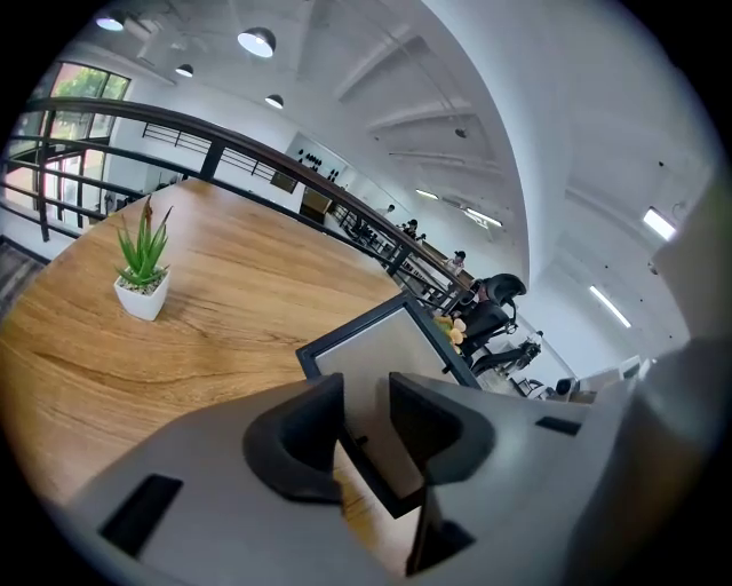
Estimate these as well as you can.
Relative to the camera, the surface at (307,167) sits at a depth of 67.0 cm.
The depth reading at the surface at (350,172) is 531.5 cm.
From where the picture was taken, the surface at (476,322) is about 64.1 cm away.
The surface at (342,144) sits 423.7 cm from the camera.
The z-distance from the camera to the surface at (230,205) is 43.1 cm.
